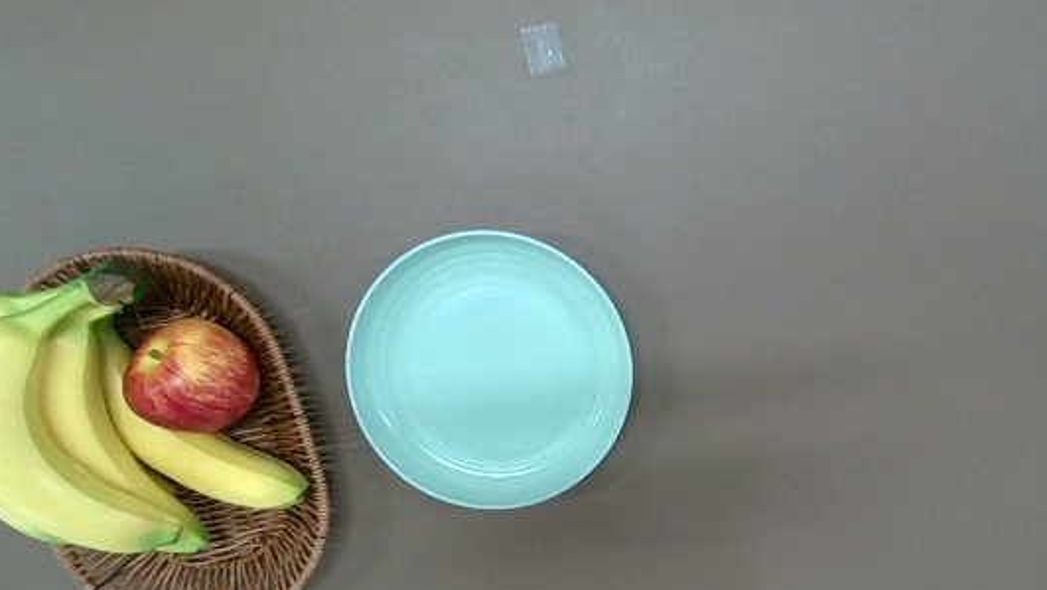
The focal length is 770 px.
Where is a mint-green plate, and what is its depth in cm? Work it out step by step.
Position in the image: (489, 369)
Edge pixels: (346, 370), (633, 370)
Size in the image = 633 - 346 = 287 px
True size ≈ 19.9 cm
Distance = focal length × true size / size in the image = 770 × 19.9 / 287 = 53.4 cm
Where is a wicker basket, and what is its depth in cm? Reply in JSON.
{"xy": [217, 583], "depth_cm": 56.7}
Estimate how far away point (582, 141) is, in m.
0.524
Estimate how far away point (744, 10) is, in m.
0.508
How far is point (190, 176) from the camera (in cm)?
52.3
